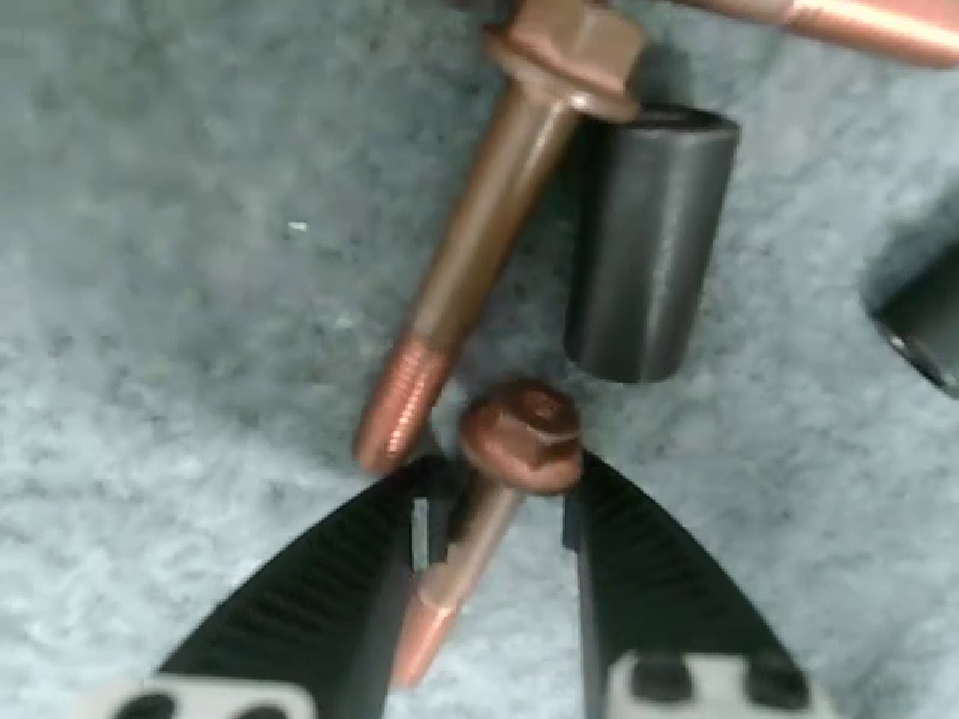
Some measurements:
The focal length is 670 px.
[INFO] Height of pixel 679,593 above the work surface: 3.6 centimetres
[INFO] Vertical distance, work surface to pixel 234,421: 0.0 centimetres
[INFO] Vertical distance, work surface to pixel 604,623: 4.0 centimetres
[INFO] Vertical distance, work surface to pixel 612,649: 4.5 centimetres
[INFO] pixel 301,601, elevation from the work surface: 3.1 centimetres
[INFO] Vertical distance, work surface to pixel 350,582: 2.7 centimetres
